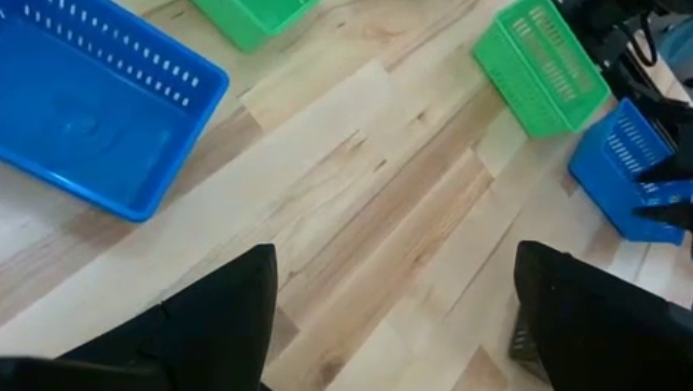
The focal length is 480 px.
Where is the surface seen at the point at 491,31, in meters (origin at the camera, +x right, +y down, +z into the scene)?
(0.159, -0.180, 0.517)

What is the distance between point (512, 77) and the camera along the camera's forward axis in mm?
531

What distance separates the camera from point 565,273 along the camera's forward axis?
8.6 cm

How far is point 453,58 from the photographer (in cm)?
53.3

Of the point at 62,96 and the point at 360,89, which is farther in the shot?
the point at 360,89

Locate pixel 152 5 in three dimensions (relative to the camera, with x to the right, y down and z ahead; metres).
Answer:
(-0.154, -0.151, 0.375)

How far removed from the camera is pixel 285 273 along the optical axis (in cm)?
36.8

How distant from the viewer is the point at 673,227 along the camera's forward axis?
555mm

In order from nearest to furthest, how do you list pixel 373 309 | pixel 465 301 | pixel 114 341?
pixel 114 341 < pixel 373 309 < pixel 465 301

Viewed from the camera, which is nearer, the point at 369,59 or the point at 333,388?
the point at 333,388

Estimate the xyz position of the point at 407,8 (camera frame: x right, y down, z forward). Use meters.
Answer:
(0.067, -0.207, 0.520)

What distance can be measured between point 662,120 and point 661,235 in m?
0.202

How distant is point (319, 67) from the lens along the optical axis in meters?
0.438

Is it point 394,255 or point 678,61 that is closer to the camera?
point 394,255

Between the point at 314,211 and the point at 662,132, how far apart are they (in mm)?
578

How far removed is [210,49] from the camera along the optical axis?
1.278 feet

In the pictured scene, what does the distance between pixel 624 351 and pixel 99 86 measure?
0.356m

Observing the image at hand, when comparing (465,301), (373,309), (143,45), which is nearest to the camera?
(143,45)

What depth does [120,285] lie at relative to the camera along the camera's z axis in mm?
312

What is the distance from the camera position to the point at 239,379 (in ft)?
0.272

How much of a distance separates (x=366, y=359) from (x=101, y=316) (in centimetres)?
19.5

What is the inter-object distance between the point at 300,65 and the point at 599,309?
38.7cm

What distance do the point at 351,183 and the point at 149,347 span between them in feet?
1.185
